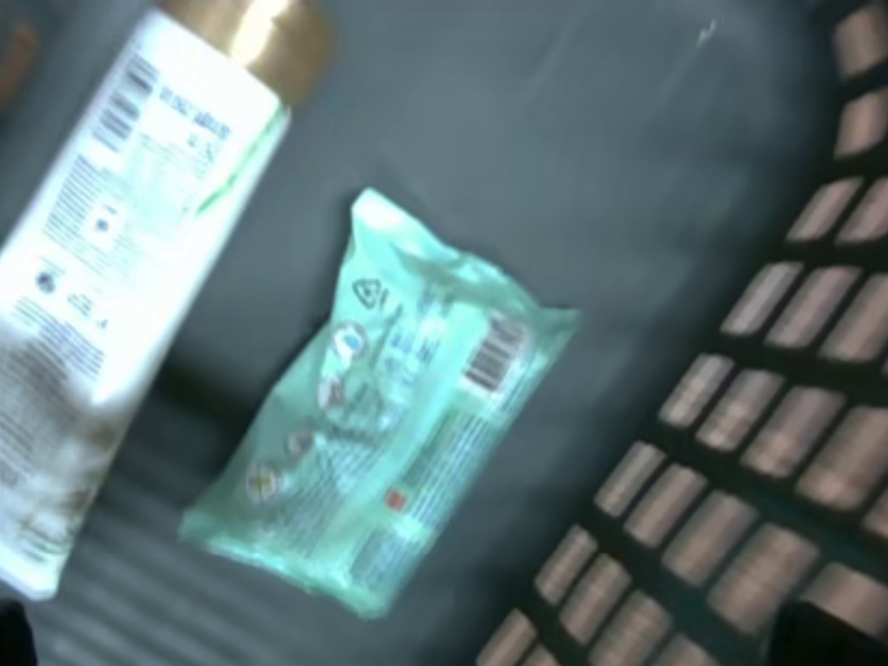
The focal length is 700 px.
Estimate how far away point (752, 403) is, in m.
0.204
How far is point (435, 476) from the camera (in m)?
0.248
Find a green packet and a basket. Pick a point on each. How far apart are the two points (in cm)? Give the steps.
Green packet: at (396, 401), depth: about 23.9 cm
Basket: at (832, 440), depth: about 17.3 cm
Difference across the image: about 10.8 cm
Depth difference = 23.9 - 17.3 = 6.6 cm
Straight-line distance = sqrt(difference across the image^2 + depth difference^2) = sqrt(10.8^2 + 6.6^2) = 12.7 cm
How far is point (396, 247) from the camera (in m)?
0.235
